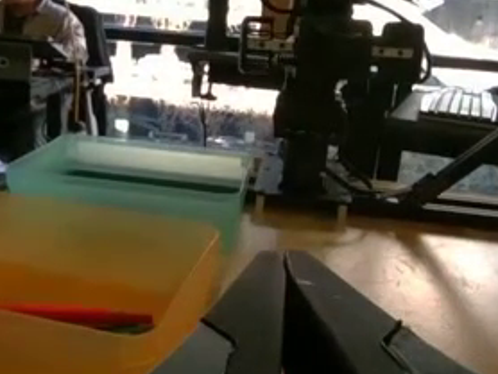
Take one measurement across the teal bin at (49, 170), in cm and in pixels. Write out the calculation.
Actual span ≈ 26.2 cm
Opposite edges: (14, 161), (243, 204)
Span in the image = √((243 − 14)² + (204 − 161)²) = 233 px
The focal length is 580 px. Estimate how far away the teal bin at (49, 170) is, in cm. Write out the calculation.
Distance from the camera = focal length × actual span ÷ span in the image = 580 × 26.2 ÷ 233 = 65.2 cm
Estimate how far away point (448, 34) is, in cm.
307.4
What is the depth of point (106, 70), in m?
2.521
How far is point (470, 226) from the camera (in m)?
0.756
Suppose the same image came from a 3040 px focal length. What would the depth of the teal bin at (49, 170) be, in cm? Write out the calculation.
Distance from the camera = focal length × actual span ÷ span in the image = 3040 × 26.2 ÷ 233 = 341.8 cm
